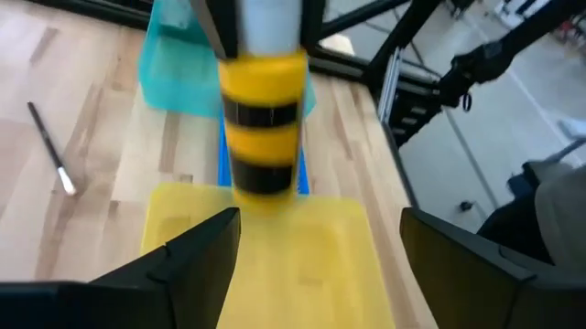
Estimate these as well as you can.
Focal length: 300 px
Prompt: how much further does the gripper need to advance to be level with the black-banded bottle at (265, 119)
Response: 0.4 in ahead.

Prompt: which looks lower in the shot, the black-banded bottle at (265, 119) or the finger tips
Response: The finger tips are lower in the shot.

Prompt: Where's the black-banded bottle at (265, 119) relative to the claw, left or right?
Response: Hmm, left.

